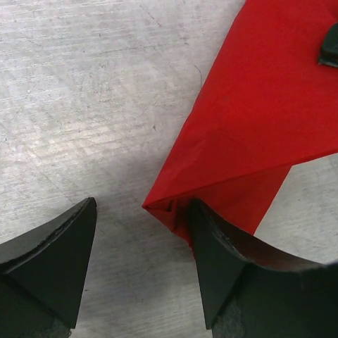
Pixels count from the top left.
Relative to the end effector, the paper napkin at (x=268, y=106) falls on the right.
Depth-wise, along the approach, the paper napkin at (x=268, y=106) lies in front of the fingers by 0.02 meters.
